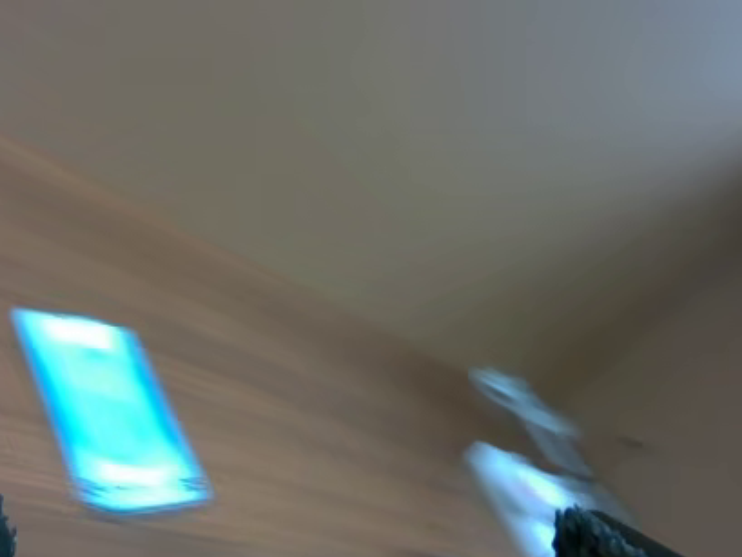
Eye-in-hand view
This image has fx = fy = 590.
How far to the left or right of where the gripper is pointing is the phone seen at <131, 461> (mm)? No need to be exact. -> 93 mm to the left
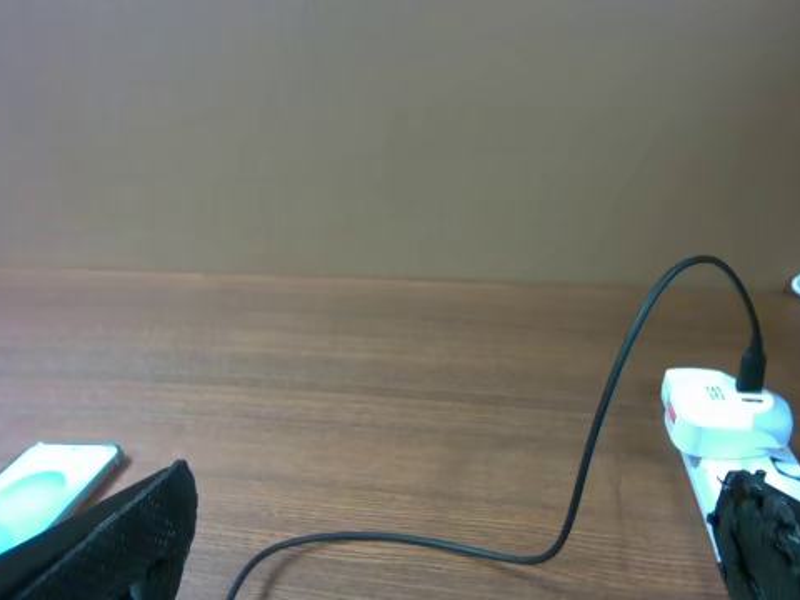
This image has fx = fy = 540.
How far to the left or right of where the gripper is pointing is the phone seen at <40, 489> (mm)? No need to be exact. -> 263 mm to the left
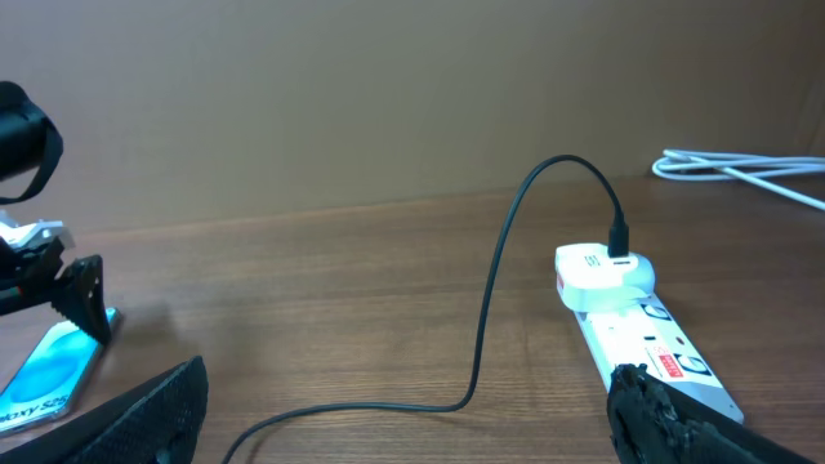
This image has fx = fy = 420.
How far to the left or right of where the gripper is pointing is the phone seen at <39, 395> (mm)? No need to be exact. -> 316 mm to the left
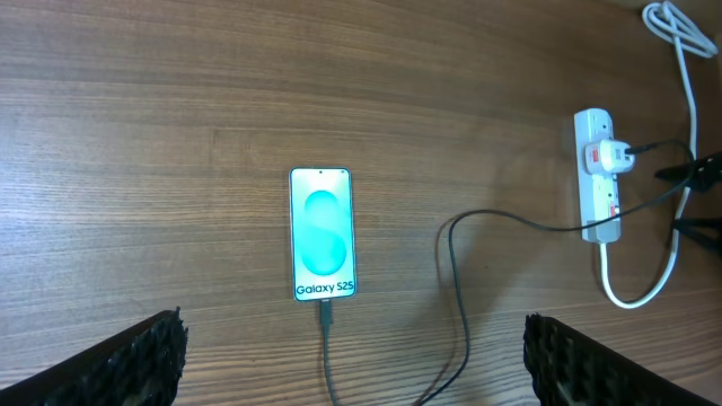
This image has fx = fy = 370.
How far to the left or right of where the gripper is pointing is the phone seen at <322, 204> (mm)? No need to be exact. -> 45 mm to the left
